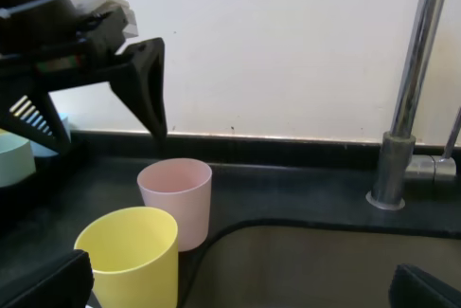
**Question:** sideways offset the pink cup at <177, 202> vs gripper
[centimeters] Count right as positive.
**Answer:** -6.5

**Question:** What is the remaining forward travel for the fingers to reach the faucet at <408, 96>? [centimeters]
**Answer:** 27.6

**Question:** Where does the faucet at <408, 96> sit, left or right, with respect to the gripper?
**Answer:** right

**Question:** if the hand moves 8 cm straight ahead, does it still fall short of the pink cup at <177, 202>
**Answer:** Yep.

